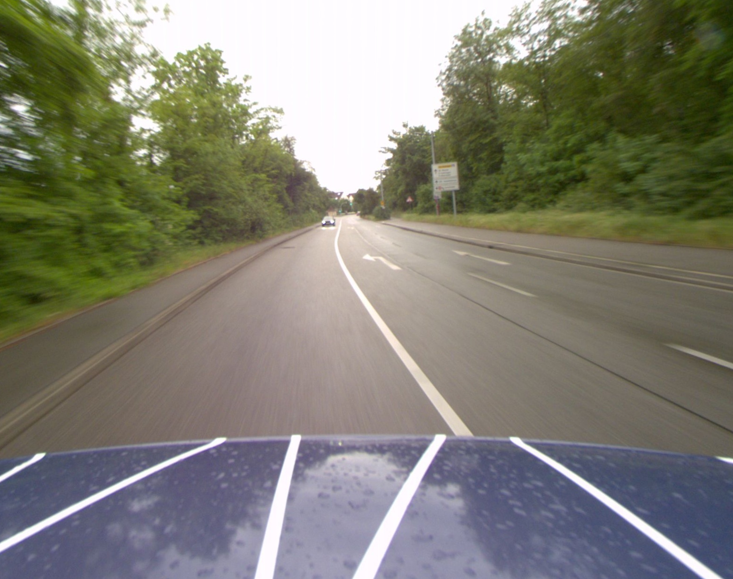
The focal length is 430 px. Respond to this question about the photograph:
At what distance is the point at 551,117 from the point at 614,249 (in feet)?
64.6

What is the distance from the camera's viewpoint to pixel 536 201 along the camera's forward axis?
85.7 feet

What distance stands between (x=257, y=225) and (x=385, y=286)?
57.6 feet

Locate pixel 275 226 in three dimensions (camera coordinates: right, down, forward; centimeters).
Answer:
(-739, -498, 3293)

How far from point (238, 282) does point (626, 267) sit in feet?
30.5

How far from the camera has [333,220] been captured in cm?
6017

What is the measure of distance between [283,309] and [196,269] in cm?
615

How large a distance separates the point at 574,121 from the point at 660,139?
194 inches

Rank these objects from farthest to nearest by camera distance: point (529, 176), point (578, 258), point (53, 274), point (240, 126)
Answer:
point (240, 126)
point (529, 176)
point (578, 258)
point (53, 274)

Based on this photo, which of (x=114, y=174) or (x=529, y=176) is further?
(x=529, y=176)

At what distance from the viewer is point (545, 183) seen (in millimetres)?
25690

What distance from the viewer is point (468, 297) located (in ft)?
28.9

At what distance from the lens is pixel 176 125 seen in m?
19.3

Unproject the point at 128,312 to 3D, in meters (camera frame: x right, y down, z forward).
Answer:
(-4.19, 0.43, 7.06)

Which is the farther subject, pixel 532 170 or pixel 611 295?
pixel 532 170

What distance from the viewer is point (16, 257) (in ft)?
21.6

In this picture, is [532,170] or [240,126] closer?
[532,170]

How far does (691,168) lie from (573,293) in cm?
878

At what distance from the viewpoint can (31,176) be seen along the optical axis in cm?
746

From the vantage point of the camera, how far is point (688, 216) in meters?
13.8

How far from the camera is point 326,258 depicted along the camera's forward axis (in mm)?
16253

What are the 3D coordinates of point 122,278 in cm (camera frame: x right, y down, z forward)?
(-500, -18, 809)

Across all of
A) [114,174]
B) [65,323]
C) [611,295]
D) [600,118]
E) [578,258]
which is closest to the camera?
[65,323]
